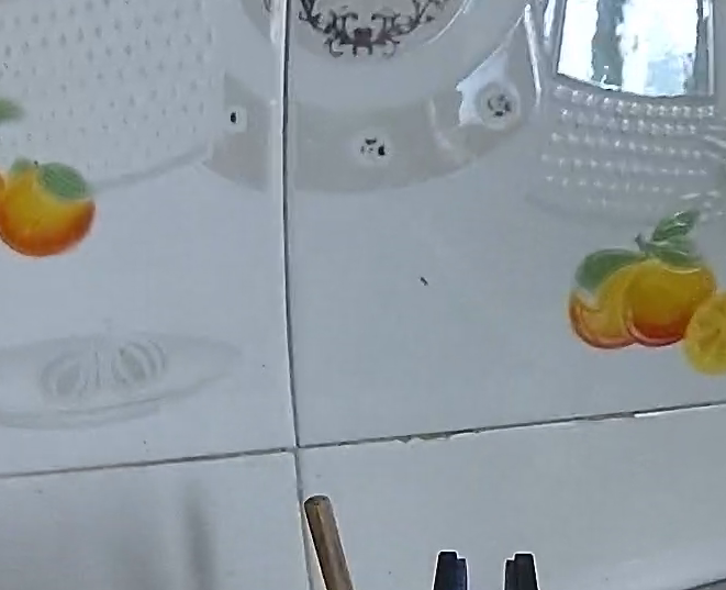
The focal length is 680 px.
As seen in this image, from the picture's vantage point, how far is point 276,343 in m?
0.223

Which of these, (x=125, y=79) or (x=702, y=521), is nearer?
(x=125, y=79)

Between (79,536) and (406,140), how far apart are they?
0.185m

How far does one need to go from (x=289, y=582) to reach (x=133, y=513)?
0.069 metres

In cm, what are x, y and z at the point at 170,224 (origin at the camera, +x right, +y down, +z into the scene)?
(-6.0, -2.3, 20.6)

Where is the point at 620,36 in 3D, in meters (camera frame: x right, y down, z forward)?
(0.083, -0.092, 0.209)

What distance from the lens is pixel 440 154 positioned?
21.3cm

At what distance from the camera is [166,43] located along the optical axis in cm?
19.0

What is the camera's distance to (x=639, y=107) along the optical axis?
0.716 ft

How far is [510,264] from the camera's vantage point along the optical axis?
8.98 inches

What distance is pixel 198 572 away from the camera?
0.244 metres

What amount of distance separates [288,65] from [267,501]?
150 mm

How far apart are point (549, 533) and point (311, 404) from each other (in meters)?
0.120

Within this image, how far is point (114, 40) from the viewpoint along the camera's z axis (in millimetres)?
187

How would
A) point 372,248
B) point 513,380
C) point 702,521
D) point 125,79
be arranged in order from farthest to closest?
1. point 702,521
2. point 513,380
3. point 372,248
4. point 125,79

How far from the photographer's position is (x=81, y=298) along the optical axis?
20.7 centimetres

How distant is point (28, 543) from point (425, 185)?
19.8 centimetres

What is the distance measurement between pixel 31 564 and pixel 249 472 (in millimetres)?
101

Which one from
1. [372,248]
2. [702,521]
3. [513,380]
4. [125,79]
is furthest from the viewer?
[702,521]

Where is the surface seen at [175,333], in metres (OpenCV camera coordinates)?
(-0.062, 0.011, 0.216)

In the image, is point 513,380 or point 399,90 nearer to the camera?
point 399,90

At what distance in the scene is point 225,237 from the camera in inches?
8.29
